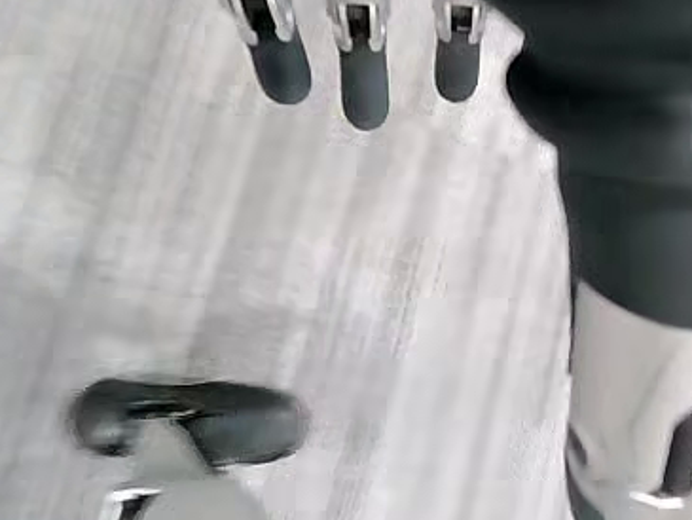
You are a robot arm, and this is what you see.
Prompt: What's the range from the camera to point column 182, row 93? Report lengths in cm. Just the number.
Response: 59.2

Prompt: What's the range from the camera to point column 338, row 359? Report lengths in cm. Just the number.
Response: 65.0

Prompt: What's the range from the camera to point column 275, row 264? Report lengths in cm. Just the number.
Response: 62.4

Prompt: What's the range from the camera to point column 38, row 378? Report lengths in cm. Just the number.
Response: 59.2

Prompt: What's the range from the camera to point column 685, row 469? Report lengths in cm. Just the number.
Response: 7.5

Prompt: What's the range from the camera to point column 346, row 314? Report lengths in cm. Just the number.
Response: 64.6

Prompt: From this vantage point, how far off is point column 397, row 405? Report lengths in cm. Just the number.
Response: 67.2

